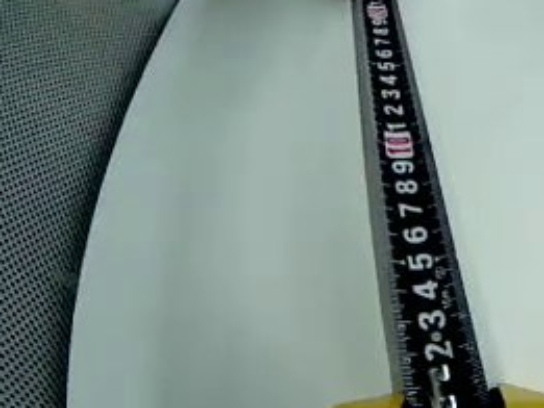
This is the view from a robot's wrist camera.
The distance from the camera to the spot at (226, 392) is 0.151 metres.
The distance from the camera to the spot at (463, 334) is 0.114 metres.
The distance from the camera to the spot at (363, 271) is 0.153 metres.
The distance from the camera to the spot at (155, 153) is 0.238 metres.
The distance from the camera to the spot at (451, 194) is 0.155 metres.
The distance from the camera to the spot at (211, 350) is 0.161 metres.
